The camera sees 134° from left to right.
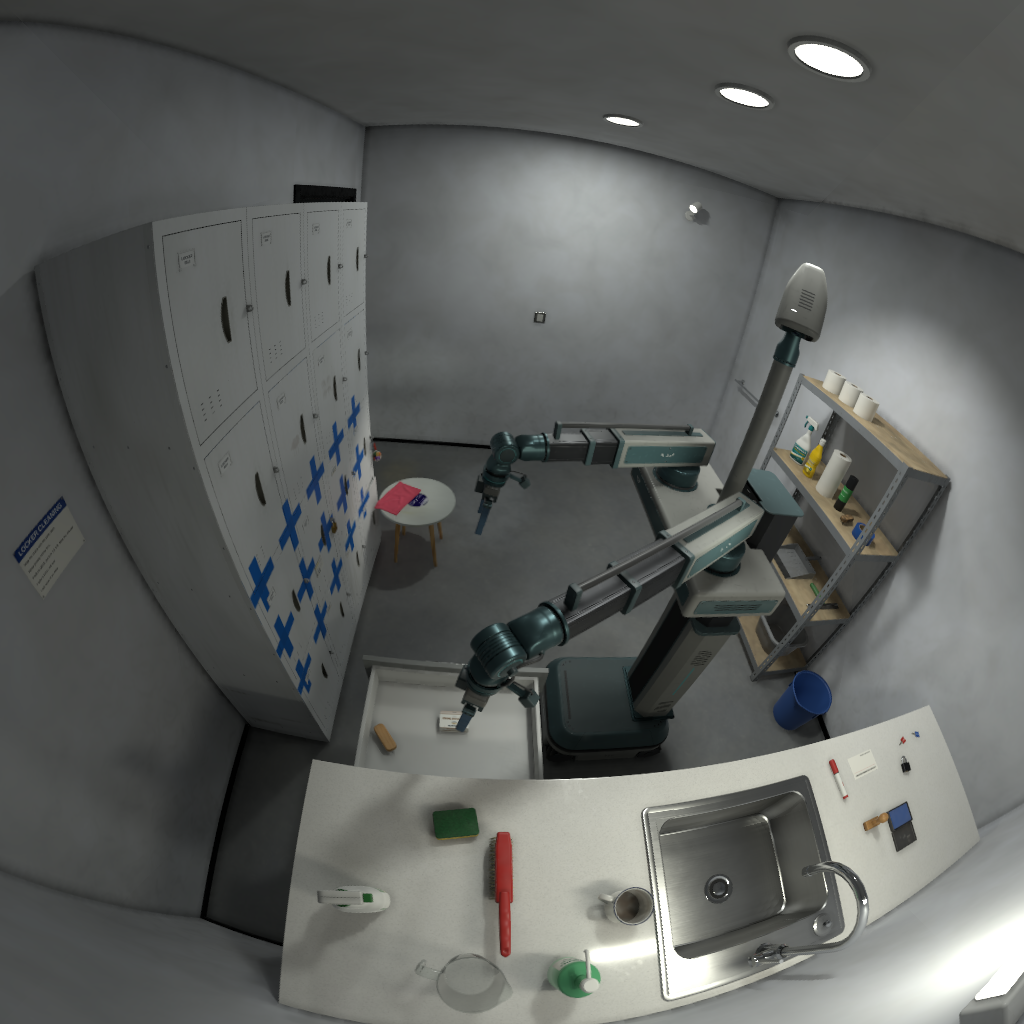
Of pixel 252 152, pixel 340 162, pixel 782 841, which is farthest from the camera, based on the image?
pixel 340 162

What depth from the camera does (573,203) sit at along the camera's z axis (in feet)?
8.205

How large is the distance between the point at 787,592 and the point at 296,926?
2.410m

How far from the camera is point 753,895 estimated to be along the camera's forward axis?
0.743 metres

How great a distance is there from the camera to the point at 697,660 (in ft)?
4.589

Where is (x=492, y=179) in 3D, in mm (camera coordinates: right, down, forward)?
(-133, -2267, 2389)

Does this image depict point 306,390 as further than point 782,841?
Yes

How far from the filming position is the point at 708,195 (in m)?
2.386

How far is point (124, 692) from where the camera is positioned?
2.824ft

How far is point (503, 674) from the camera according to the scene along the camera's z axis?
1.972 ft

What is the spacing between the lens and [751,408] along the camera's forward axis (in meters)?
3.011

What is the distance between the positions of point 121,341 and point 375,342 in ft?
9.077

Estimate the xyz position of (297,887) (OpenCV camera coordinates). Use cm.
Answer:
(-45.2, 79.1, 60.2)

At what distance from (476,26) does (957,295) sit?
2.222 metres

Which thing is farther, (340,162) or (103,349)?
(340,162)

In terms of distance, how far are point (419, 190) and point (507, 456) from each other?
2576 mm

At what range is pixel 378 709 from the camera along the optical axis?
4.148ft

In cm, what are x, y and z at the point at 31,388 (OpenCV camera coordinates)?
(-106.2, -27.3, 51.4)

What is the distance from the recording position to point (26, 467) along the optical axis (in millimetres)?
533

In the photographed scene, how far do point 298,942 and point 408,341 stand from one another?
345.2cm

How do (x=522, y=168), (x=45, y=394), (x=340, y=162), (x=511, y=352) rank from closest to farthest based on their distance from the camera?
1. (x=45, y=394)
2. (x=340, y=162)
3. (x=522, y=168)
4. (x=511, y=352)

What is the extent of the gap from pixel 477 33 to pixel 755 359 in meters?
2.972

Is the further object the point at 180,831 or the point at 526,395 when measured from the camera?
the point at 526,395
